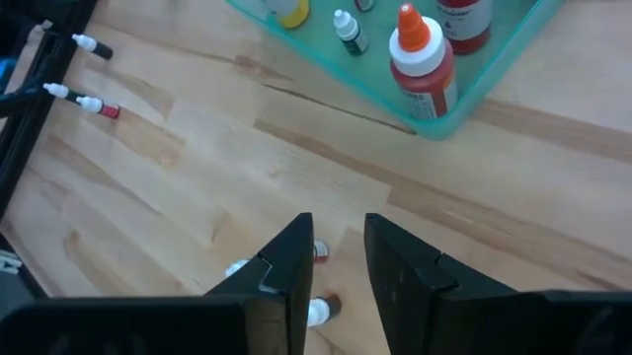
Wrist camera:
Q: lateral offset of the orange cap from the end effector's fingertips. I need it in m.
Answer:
right by 0.036 m
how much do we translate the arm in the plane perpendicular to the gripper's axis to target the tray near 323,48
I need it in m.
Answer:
left by 0.003 m; up by 0.062 m
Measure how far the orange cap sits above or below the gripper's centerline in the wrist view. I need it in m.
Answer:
up by 0.068 m
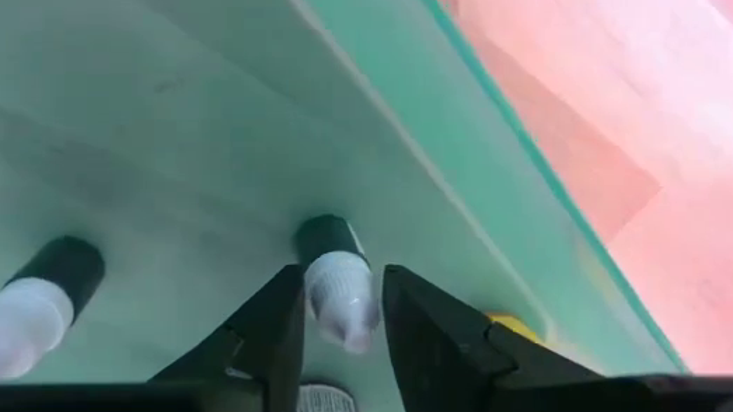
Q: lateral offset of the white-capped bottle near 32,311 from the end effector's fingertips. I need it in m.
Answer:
left by 0.073 m
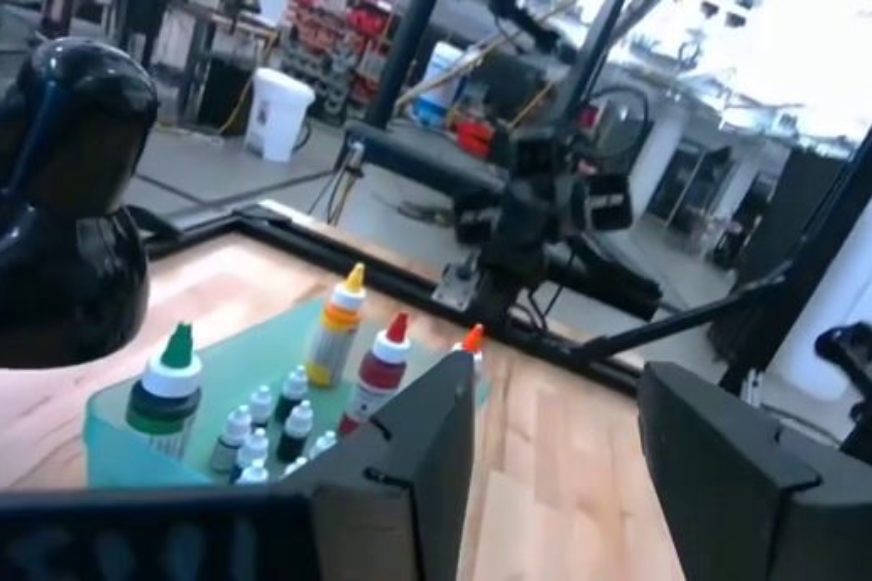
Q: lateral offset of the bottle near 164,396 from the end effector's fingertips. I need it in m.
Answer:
left by 0.203 m
